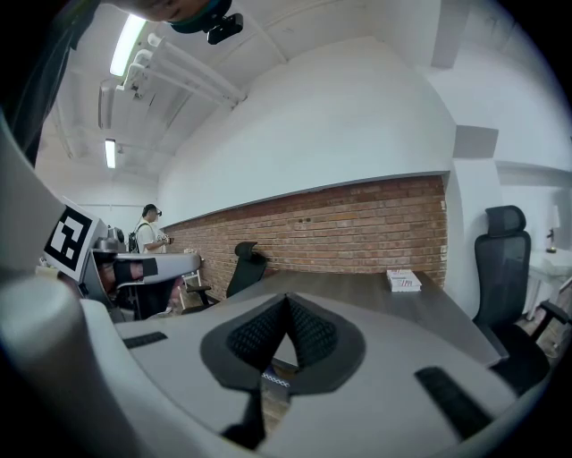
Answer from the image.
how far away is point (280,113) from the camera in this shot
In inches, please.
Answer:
About 40.0 inches.
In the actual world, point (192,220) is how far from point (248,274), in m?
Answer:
About 1.710 metres.
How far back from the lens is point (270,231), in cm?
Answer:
About 128.9 centimetres.
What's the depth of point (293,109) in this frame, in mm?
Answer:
About 950 millimetres.
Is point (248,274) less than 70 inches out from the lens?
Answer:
Yes.
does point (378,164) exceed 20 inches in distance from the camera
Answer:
Yes.
